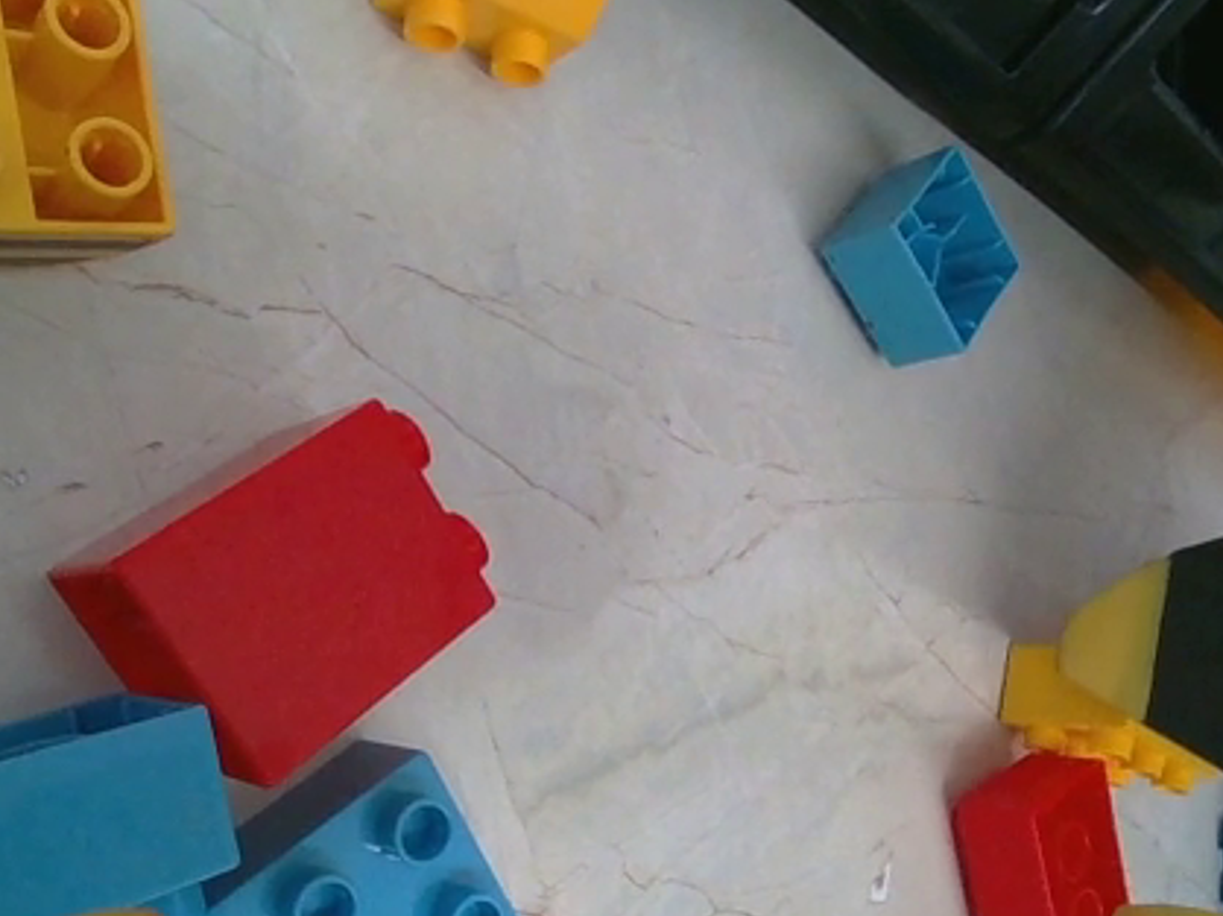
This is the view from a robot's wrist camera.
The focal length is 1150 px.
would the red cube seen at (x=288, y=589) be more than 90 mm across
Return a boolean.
False
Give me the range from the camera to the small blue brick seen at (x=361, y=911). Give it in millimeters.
149 mm.
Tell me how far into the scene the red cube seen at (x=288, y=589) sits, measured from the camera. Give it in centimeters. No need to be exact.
Its depth is about 13 cm.
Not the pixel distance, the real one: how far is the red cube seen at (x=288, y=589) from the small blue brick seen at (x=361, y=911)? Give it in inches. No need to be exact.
Looks like 2 in.
